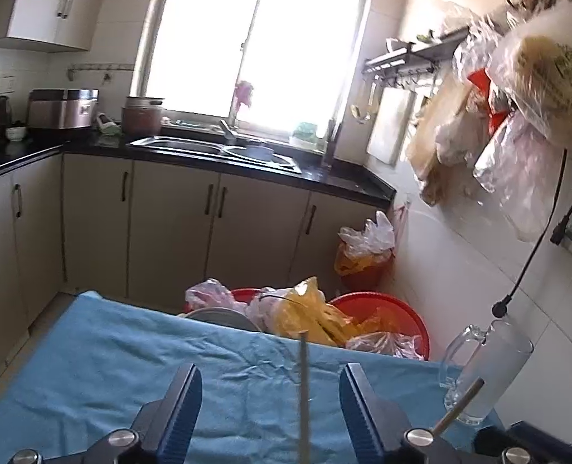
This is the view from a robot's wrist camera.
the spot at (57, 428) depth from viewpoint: 9.8 in
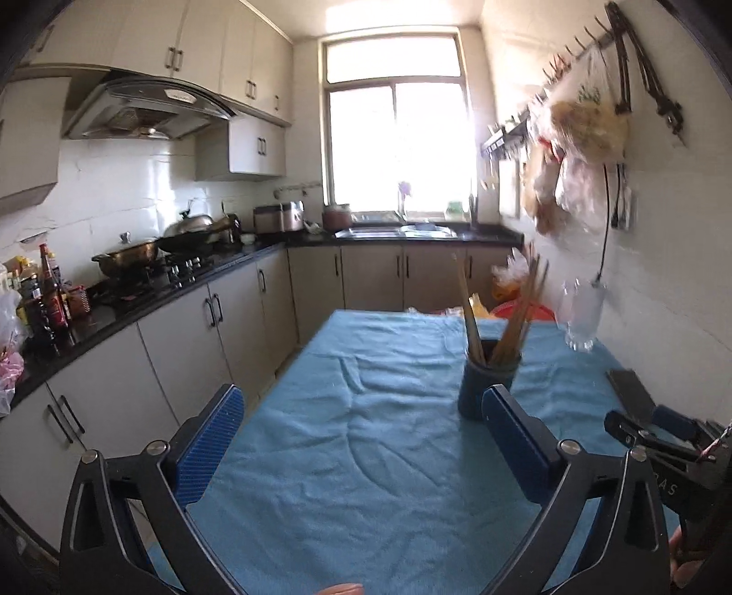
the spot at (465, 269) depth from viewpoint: 60.5 in
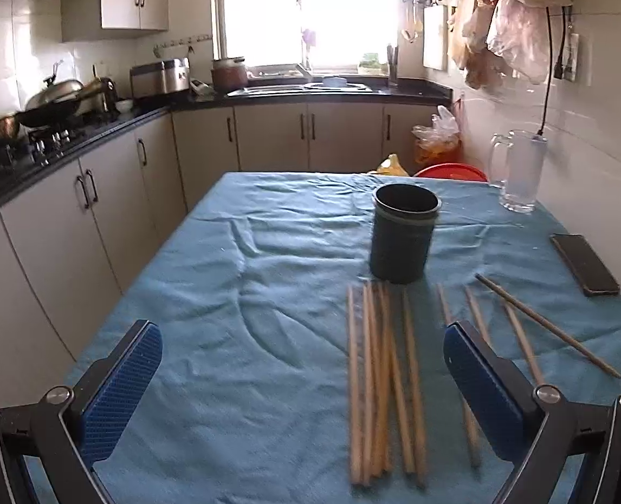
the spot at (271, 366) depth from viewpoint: 11.8 in
